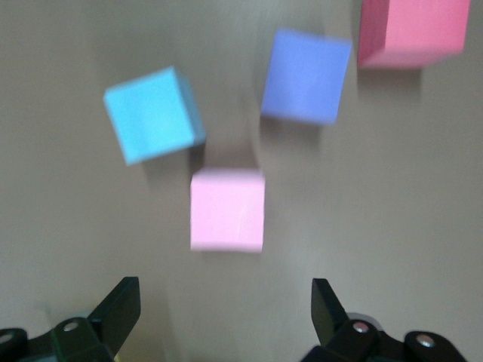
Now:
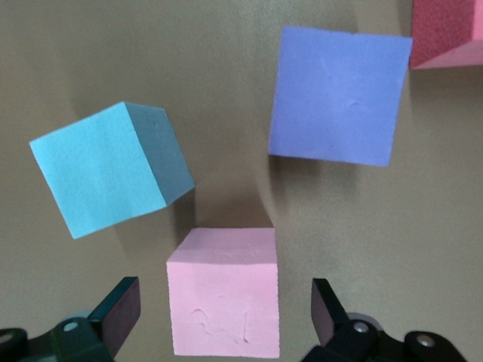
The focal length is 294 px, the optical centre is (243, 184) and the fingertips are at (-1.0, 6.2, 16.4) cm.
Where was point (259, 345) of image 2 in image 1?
[250, 235]
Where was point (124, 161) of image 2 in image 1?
[168, 109]
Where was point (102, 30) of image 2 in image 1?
[145, 22]
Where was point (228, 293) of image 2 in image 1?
[231, 200]
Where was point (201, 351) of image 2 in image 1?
[211, 239]
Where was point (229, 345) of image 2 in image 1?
[229, 235]
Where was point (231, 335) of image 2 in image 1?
[231, 229]
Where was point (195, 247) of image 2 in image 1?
[208, 174]
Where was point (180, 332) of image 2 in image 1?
[198, 226]
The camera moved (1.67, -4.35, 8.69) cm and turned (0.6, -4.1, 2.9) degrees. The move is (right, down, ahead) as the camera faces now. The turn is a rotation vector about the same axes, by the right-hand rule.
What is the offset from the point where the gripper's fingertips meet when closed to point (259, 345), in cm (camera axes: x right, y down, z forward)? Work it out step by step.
In image 1: (250, 235)
Lens distortion: small
Corrected for the turn = (250, 235) rotated by (-0.6, 4.1, -2.9) degrees = (274, 237)
Disparity in y = 237 - 345 = -108 px
Pixels from centre = 237 - 184 = 53 px
Depth = (focal length * move down - pixels from centre * move ahead) / disparity = (294 * (-4.35) - 53 * 8.69) / (-108) = (-1278.9 - 460.57) / (-108) = -1739.47 / (-108) = 16.1 cm
Right of the camera: about 0.9 cm
Down from the camera: about 9.0 cm
From the fingertips = (right, down, depth) - fingertips = (0.9, 9.0, 16.1) - (-1.0, 6.2, 16.4) = (1.9, 2.8, -0.3) cm
If I closed now, would that point be between the fingertips? no
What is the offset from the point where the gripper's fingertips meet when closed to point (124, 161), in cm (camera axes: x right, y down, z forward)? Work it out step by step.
In image 1: (168, 109)
Lens distortion: small
Corrected for the turn = (168, 109) rotated by (-0.6, 4.1, -2.9) degrees = (187, 117)
Disparity in x = 187 - 124 = 63 px
Pixels from centre = 187 - 243 = -56 px
Depth = (focal length * move right - pixels from centre * move ahead) / disparity = (294 * 1.67 - (-56) * 8.69) / 63 = (490.98 - (-486.64)) / 63 = 977.62 / 63 = 15.5 cm
Right of the camera = (x - centre x) * depth / focal length = (124 - 243) * 15.5 / 294 = -6.3 cm
Down from the camera = (y - centre y) * depth / focal length = (161 - 184) * 15.5 / 294 = -1.2 cm
From the fingertips = (right, down, depth) - fingertips = (-6.3, -1.2, 15.5) - (-1.0, 6.2, 16.4) = (-5.3, -7.4, -0.9) cm
If I closed now, would that point be between the fingertips? no
